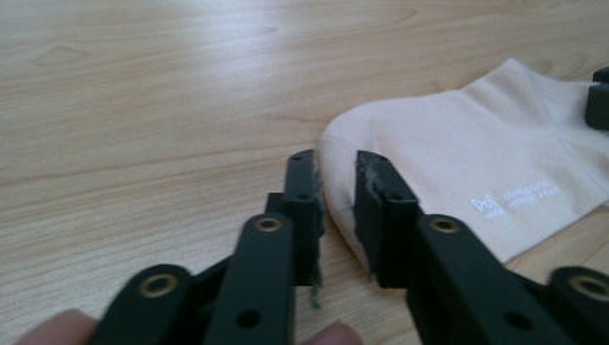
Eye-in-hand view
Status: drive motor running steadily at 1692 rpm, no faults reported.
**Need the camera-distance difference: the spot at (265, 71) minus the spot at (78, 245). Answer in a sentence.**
The spot at (265, 71) sits deeper in the scene than the spot at (78, 245), by 52 mm.

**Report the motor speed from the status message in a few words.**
1692 rpm

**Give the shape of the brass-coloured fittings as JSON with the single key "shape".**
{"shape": "round"}

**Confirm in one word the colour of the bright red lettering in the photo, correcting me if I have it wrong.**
White

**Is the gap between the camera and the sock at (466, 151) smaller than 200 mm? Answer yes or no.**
Yes.

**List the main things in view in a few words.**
pale sock, wooden table, black gripper jaws, fingertips

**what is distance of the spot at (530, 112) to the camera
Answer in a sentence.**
From where the picture was taken, the spot at (530, 112) is about 165 mm away.

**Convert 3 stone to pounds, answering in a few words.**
42 pounds

